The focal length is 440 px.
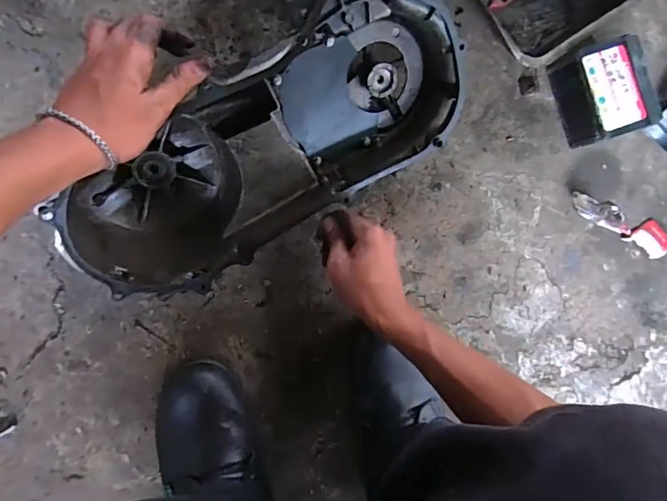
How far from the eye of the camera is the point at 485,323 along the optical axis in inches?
21.67

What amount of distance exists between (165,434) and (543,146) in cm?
55.2

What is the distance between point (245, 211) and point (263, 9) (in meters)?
0.240

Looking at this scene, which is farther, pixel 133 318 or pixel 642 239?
pixel 642 239

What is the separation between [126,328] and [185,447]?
5.52 inches

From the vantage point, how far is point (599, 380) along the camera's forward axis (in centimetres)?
57.0

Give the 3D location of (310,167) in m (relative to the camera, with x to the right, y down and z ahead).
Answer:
(-0.024, -0.091, 0.482)

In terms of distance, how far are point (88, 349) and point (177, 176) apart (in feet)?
0.687

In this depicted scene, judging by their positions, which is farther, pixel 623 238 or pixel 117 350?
pixel 623 238

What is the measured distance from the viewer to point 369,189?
1.751 feet

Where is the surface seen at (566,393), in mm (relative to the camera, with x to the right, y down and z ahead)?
(299, 182, 565)

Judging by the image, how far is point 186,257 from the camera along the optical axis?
1.679 ft

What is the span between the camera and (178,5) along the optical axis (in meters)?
0.490

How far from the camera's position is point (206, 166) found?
0.492m

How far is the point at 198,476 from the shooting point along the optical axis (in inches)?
18.12

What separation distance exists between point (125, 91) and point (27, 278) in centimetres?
29.8

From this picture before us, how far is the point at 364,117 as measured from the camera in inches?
19.28

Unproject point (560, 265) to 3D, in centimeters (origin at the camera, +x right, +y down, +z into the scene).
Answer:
(29.3, 1.8, 55.7)

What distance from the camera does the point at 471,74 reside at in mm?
531

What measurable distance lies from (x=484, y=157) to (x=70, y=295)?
1.637 ft
